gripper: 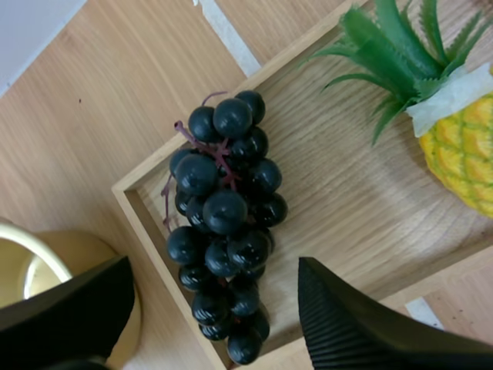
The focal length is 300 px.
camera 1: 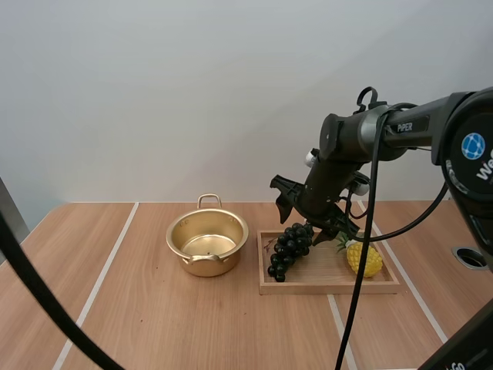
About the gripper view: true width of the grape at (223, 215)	2.1 cm.
